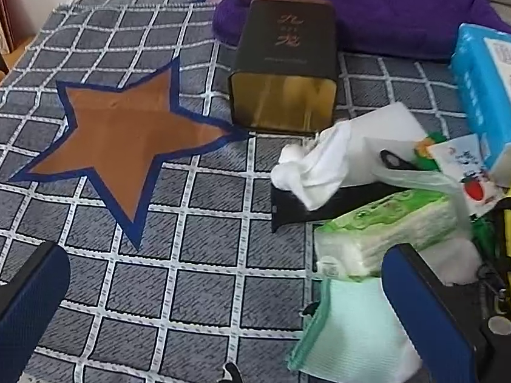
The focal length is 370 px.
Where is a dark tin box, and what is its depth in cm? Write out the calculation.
Location: (284, 62)
Edge pixels: (236, 59), (339, 71)
Size in the image = √((339 - 236)² + (71 - 59)²) = 104 px
Real size ≈ 7.7 cm
Distance from the camera = focal length × real size / size in the image = 370 × 7.7 / 104 = 27.4 cm
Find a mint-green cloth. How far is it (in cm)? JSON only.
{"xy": [345, 332], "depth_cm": 18.2}
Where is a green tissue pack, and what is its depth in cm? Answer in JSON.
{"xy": [391, 226], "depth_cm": 17.7}
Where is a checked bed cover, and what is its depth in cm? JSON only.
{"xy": [172, 295], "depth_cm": 21.8}
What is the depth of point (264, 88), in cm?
27.1
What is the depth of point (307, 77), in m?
0.255
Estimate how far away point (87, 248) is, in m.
0.241
